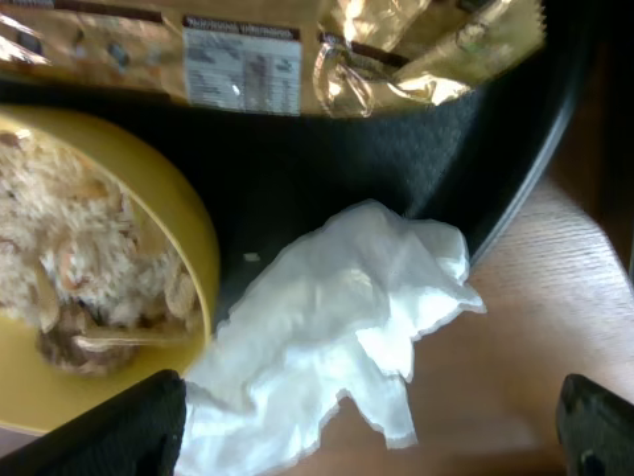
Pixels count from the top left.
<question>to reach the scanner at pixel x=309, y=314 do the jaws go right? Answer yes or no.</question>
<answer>No scanner in this image</answer>
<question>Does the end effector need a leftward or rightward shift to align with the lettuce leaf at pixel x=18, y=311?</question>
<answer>Not found</answer>
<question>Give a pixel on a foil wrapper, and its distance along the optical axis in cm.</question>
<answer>x=254, y=48, 11.2 centimeters</answer>
